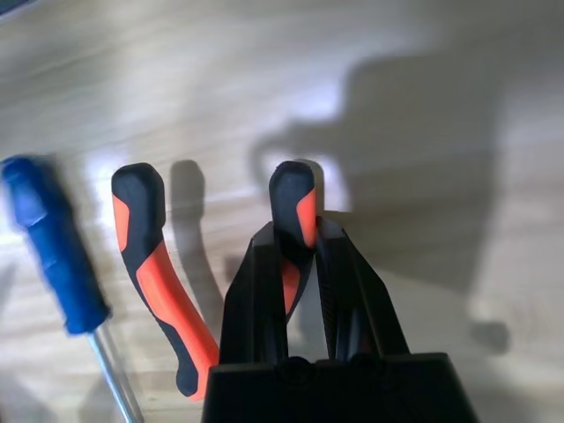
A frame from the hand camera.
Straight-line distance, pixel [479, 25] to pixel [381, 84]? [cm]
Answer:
3.8 cm
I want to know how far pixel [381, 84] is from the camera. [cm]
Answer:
13.3 cm
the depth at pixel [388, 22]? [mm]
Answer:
128 mm
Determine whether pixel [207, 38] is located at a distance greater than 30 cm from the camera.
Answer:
nope
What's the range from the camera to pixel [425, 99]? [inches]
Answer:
5.1 in
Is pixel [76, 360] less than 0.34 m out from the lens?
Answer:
yep
